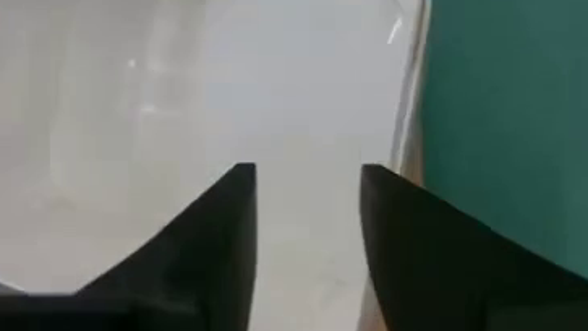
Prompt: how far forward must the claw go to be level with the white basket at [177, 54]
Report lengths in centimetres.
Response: 19.3 centimetres

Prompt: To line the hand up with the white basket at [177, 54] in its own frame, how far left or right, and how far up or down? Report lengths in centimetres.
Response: left: 5.9 centimetres / down: 2.6 centimetres

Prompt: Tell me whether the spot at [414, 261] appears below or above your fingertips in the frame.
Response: below

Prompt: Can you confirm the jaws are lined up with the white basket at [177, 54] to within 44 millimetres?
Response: no

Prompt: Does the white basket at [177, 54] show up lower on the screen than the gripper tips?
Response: no

